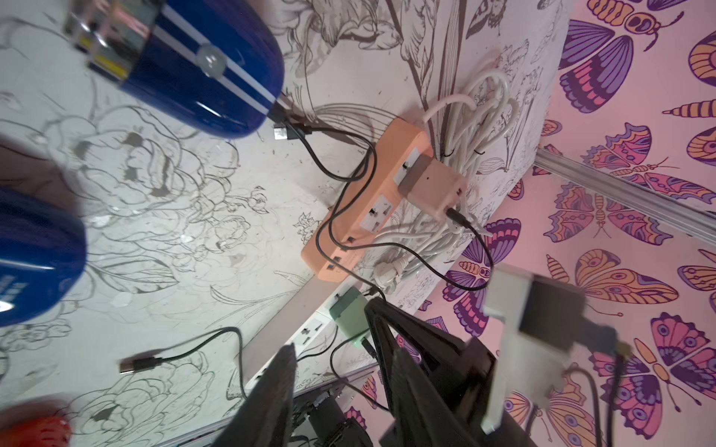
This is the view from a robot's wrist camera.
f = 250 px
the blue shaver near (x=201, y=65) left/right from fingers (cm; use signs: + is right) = -5.6
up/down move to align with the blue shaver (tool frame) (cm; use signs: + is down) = -9.4
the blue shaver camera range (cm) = 9.7
